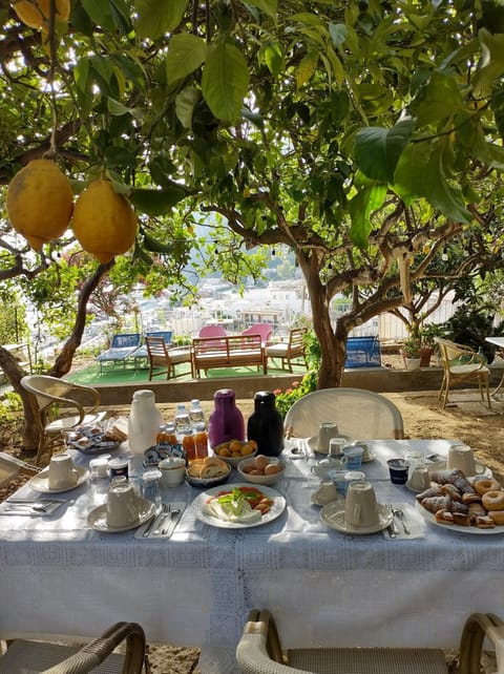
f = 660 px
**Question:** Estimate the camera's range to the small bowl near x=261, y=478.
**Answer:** about 6.1ft

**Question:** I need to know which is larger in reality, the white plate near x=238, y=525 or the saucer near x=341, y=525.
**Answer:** the white plate

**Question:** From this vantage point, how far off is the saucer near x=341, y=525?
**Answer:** about 5.2ft

